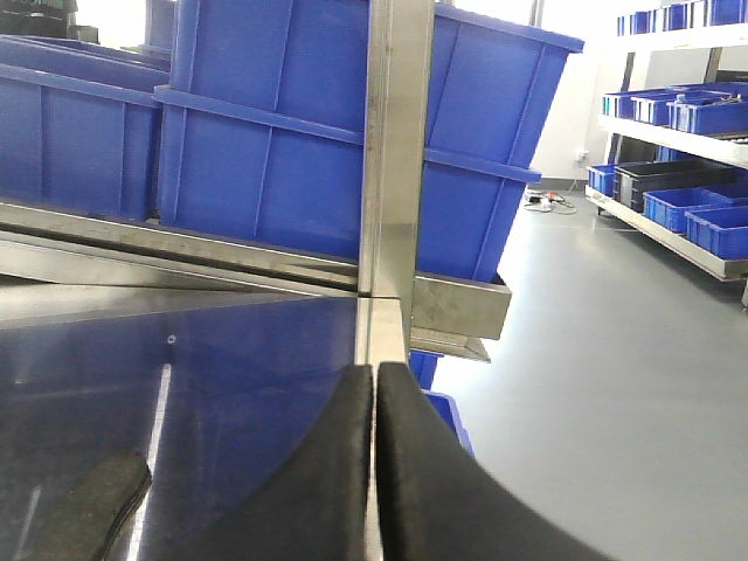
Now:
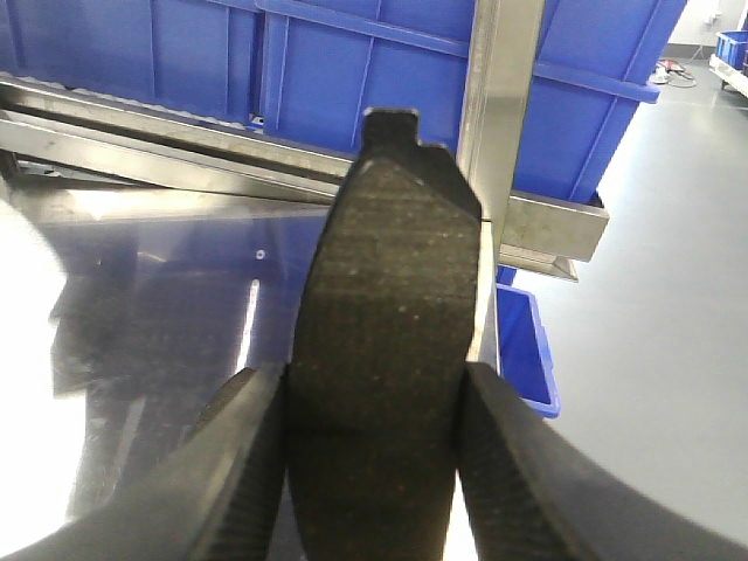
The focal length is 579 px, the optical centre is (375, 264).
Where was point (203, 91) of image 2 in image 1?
[96, 188]
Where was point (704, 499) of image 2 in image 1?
out of view
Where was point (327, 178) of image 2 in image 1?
[229, 266]
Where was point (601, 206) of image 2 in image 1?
[503, 284]
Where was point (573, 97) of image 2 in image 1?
[465, 181]
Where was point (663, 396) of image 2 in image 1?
[591, 502]
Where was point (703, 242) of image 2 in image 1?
[603, 347]
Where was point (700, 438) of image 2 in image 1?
[633, 542]
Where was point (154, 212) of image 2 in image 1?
[29, 305]
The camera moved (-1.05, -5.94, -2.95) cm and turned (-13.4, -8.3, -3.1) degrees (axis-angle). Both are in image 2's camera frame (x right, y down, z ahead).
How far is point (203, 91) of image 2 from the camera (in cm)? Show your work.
In image 1: (96, 188)
Lens distortion: small
With the camera's turn undone = (96, 188) rotated by (13.4, 8.3, 3.1) degrees = (188, 39)
Shift in y = 39 - 91 = -52 px
Pixels from centre = 39 - 264 = -225 px
Depth = (focal length * move down - pixels from centre * move ahead) / shift = (579 * (-5.94) - (-225) * (-2.95)) / (-52) = (-3439.26 - 663.75) / (-52) = -4103.01 / (-52) = 78.9 cm
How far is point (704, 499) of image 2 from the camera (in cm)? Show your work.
In image 1: out of view, so can't triangulate
Depth ~ 132.9 cm
